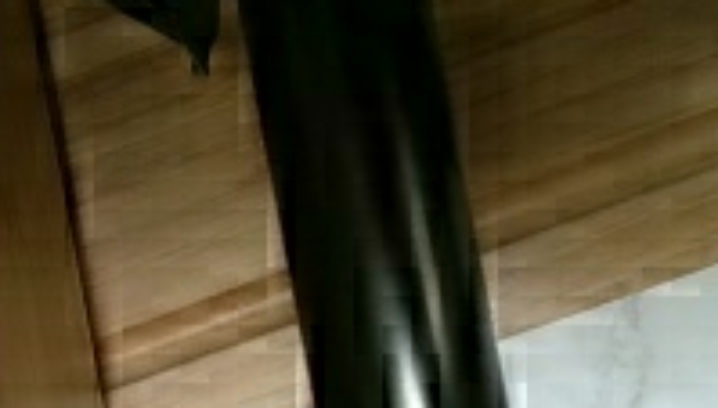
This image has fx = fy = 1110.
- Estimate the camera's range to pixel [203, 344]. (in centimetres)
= 19.9
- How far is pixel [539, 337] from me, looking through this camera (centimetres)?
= 21.1
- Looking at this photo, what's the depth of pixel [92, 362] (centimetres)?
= 19.1
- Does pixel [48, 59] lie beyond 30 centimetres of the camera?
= No
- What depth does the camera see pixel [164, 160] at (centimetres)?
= 19.8
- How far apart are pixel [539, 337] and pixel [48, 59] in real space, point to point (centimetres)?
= 10.4
